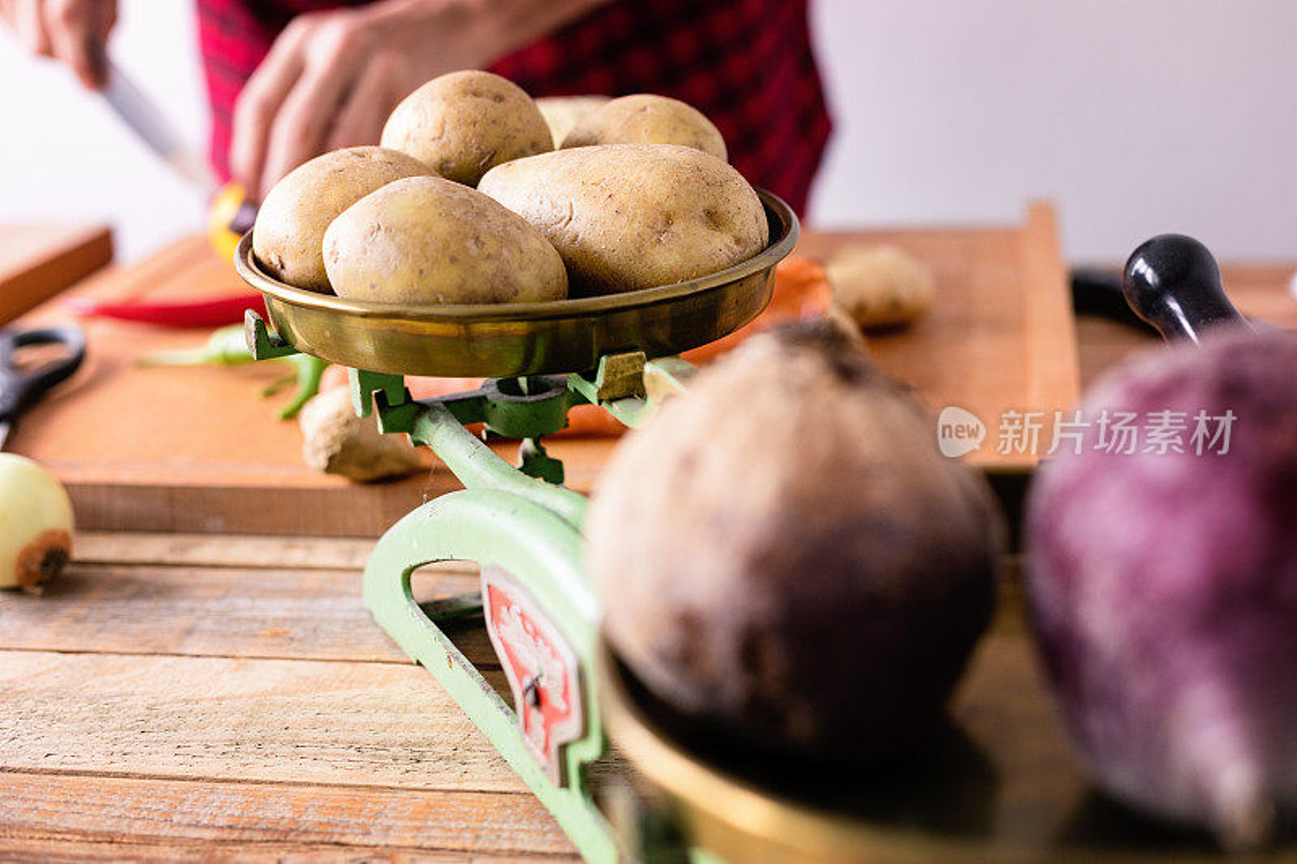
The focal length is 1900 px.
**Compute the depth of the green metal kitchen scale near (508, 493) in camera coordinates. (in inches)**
24.0

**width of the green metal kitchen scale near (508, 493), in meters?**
0.179

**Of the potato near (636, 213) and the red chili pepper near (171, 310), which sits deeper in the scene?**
red chili pepper

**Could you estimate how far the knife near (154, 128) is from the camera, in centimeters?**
96.0

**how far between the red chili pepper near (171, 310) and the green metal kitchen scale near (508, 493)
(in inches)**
18.6

